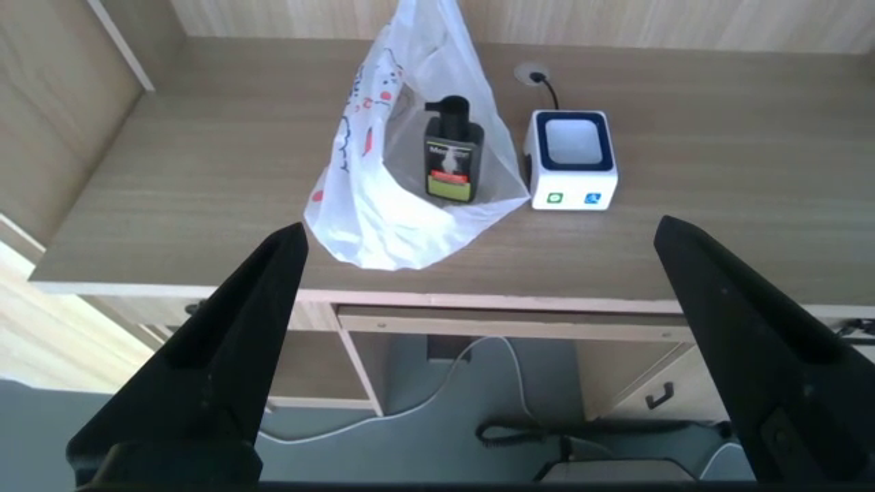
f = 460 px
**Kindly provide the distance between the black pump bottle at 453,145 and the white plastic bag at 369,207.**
about 11.5 cm

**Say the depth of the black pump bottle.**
about 47.8 cm

